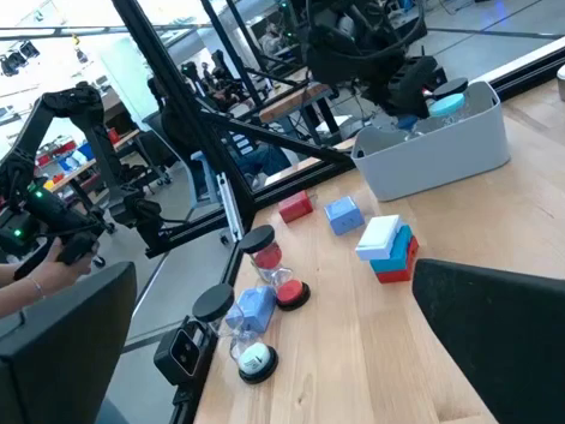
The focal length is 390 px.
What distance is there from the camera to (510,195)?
1.555 feet

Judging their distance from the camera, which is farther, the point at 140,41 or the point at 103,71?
the point at 103,71

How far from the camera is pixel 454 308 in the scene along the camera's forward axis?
94mm

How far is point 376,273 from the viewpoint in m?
0.44

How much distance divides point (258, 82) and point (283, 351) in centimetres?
213.7

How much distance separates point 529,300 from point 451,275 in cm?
2.0

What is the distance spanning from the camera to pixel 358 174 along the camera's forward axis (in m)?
0.74

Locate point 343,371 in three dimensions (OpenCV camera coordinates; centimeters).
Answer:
(5.5, 14.6, 36.3)

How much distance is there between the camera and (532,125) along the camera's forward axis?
0.59m

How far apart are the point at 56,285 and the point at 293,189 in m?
0.47

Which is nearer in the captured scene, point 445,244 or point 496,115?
point 445,244

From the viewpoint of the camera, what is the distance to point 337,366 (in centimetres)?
37.1

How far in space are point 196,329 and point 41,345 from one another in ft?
1.42

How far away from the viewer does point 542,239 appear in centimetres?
39.0

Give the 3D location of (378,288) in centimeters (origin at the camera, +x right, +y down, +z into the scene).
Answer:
(10.4, 8.4, 44.0)

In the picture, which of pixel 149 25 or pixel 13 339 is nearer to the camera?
pixel 13 339

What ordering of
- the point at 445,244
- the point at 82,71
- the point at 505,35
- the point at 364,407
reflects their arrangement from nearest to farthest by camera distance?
the point at 364,407, the point at 445,244, the point at 505,35, the point at 82,71

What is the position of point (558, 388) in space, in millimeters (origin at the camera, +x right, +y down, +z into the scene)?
(46, 30, 70)

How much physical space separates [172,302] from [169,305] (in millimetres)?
31

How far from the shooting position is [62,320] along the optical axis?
6.8 cm

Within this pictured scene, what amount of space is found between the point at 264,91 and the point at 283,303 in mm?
1920

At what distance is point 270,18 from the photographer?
2.92 metres

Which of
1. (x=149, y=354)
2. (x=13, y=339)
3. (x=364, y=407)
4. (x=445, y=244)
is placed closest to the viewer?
(x=13, y=339)
